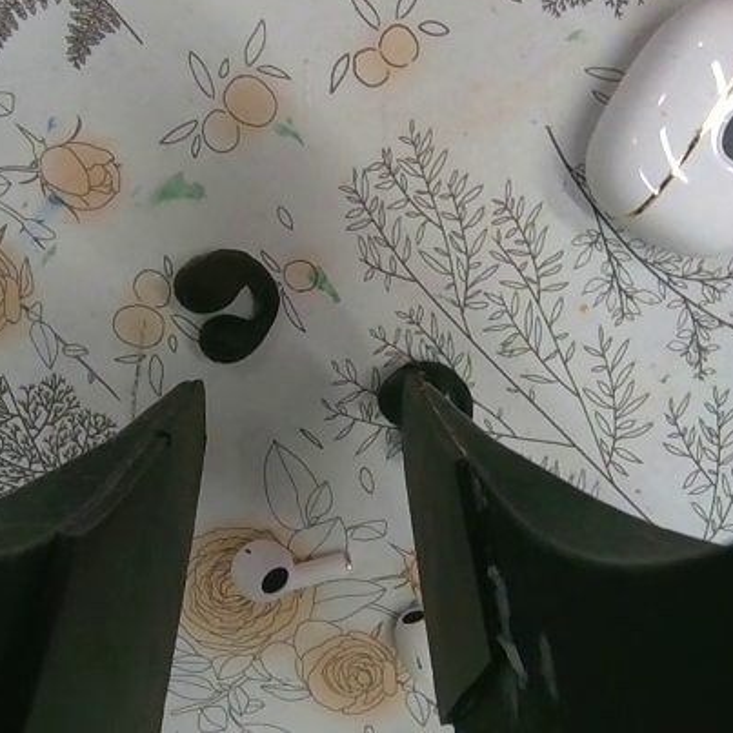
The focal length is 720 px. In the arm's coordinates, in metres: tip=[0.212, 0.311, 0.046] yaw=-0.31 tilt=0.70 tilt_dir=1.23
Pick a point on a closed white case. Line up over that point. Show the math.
Closed white case: pixel (719, 130)
Spot straight below the gripper: (302, 358)
Offset right in the image ≈ 0.087 m
Offset up in the image ≈ 0.055 m
Image right, in the arm's axes = (cos(yaw), sin(yaw)) = (cos(-0.31), sin(-0.31)) = (0.952, -0.305)
Image up, in the arm's axes = (-sin(yaw), cos(yaw)) = (0.305, 0.952)
Move = offset right × image right + offset up × image up = 0.087 × (0.952, -0.305) + 0.055 × (0.305, 0.952) = (0.100, 0.026) m
Goal = tip + move = (0.212, 0.311) + (0.100, 0.026) = (0.312, 0.337) m
Distance to move = √(0.100² + 0.026²) = 0.103 m
Lined up before the move (within 0.02 m)? 0.103 ≥ 0.02, so no
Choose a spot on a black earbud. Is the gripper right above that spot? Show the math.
Black earbud: pixel (219, 301)
Spot straight below the gripper: (302, 358)
Offset right in the image ≈ -0.020 m
Offset up in the image ≈ 0.016 m
Image right, in the arm's axes = (cos(yaw), sin(yaw)) = (cos(-0.31), sin(-0.31)) = (0.952, -0.305)
Image up, in the arm's axes = (-sin(yaw), cos(yaw)) = (0.305, 0.952)
Move = offset right × image right + offset up × image up = -0.020 × (0.952, -0.305) + 0.016 × (0.305, 0.952) = (-0.014, 0.021) m
Goal = tip + move = (0.212, 0.311) + (-0.014, 0.021) = (0.198, 0.332) m
Distance to move = √((-0.014)² + 0.021²) = 0.025 m
Lined up (within 0.02 m)? 0.025 ≥ 0.02, so no
